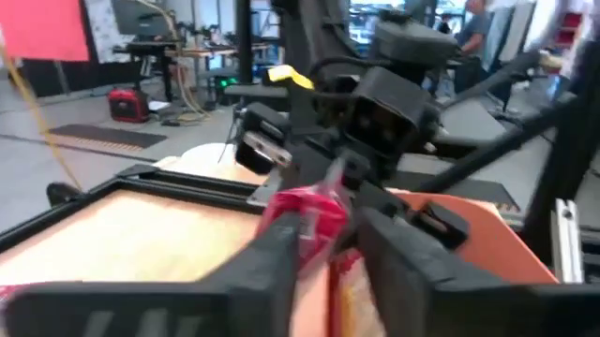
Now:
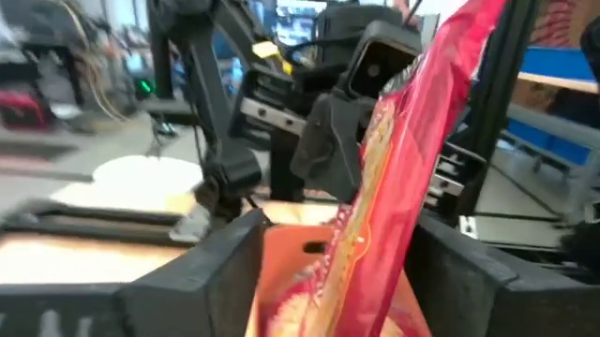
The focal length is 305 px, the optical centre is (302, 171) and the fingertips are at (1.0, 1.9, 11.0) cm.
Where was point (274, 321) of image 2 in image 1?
[346, 275]
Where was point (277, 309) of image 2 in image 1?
[349, 266]
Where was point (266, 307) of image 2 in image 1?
[340, 264]
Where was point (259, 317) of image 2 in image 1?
[329, 275]
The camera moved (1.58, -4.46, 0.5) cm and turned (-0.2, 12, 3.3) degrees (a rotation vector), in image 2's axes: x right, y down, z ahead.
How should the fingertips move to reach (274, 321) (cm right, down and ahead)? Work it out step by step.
Same point in image 1: (346, 275)
Lens distortion: small
Corrected for the turn = (346, 275) rotated by (0.2, -12, -3.3) degrees = (288, 272)
Disparity in y = 272 - 321 = -49 px
Pixels from centre = 272 - 171 = 101 px
Depth = (focal length * move down - pixels from centre * move ahead) / disparity = (305 * (-4.46) - 101 * 0.5) / (-49) = (-1360.3 - 50.5) / (-49) = -1410.8 / (-49) = 28.8 cm
Right of the camera = (x - centre x) * depth / focal length = (274 - 302) * 28.8 / 305 = -2.6 cm
Down from the camera = (y - centre y) * depth / focal length = (321 - 171) * 28.8 / 305 = 14.2 cm
Offset = (right, down, depth) - fingertips = (-2.6, 14.2, 28.8) - (1.0, 1.9, 11.0) = (-3.6, 12.3, 17.8) cm
Between the fingers? no
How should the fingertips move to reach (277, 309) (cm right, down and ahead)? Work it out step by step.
Same point in image 1: (349, 266)
Lens distortion: small
Corrected for the turn = (349, 266) rotated by (0.2, -12, -3.3) degrees = (290, 263)
Disparity in y = 263 - 309 = -46 px
Pixels from centre = 263 - 171 = 92 px
Depth = (focal length * move down - pixels from centre * move ahead) / disparity = (305 * (-4.46) - 92 * 0.5) / (-46) = (-1360.3 - 46) / (-46) = -1406.3 / (-46) = 30.6 cm
Right of the camera = (x - centre x) * depth / focal length = (277 - 302) * 30.6 / 305 = -2.5 cm
Down from the camera = (y - centre y) * depth / focal length = (309 - 171) * 30.6 / 305 = 13.8 cm
Offset = (right, down, depth) - fingertips = (-2.5, 13.8, 30.6) - (1.0, 1.9, 11.0) = (-3.5, 11.9, 19.6) cm
Between the fingers? no
